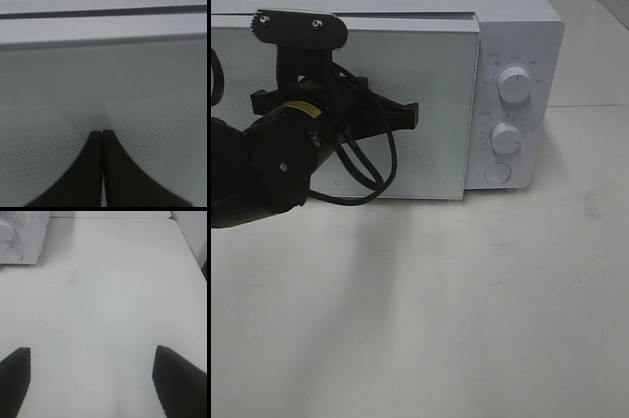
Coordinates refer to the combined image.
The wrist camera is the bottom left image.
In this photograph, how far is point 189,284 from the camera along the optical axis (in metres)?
0.507

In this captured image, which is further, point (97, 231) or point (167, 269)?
point (97, 231)

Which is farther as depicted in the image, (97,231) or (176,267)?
(97,231)

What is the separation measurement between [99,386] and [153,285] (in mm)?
264

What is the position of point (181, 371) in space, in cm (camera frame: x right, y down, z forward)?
(3.2, 2.3, 9.3)

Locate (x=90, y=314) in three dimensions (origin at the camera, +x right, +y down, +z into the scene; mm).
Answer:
(-27, 0, 434)

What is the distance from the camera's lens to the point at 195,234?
0.587 m

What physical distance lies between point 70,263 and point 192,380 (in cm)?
48.4

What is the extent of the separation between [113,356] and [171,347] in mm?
106

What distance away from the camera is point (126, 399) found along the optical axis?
0.337 m

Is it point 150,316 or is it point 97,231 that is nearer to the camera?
point 150,316

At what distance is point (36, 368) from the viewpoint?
14.16 inches

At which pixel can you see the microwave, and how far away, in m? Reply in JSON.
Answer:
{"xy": [19, 237], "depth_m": 0.440}

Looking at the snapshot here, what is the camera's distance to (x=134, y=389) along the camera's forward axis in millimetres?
348

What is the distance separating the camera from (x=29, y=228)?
0.434 metres

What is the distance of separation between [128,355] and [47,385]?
0.470 ft

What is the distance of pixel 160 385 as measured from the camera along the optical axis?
114 mm

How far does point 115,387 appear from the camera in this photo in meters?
0.347
